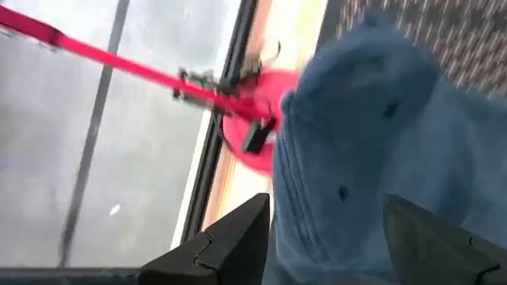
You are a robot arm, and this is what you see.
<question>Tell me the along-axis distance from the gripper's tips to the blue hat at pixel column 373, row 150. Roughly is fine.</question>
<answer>Looks like 110 mm.</answer>
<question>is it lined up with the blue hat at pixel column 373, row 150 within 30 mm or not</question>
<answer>No</answer>
